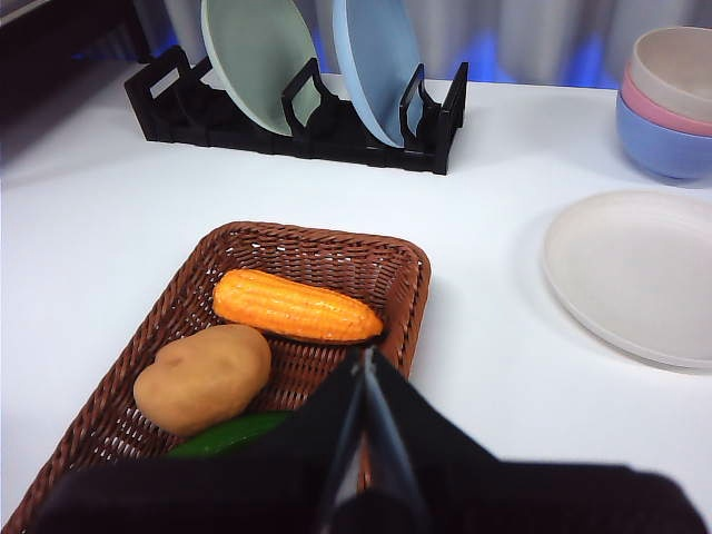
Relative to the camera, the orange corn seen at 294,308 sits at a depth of 0.37 m.
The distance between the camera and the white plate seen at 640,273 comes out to 0.44 m.
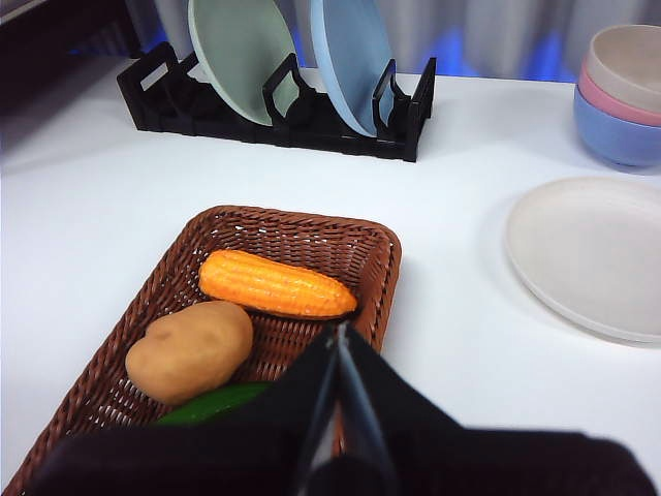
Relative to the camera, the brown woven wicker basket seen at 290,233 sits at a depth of 0.42 m.
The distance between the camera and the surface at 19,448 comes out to 0.35 m.
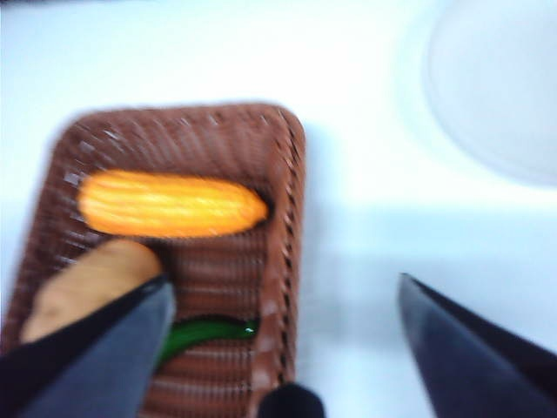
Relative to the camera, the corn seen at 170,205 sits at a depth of 0.27 m.
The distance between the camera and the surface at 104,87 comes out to 0.40 m.
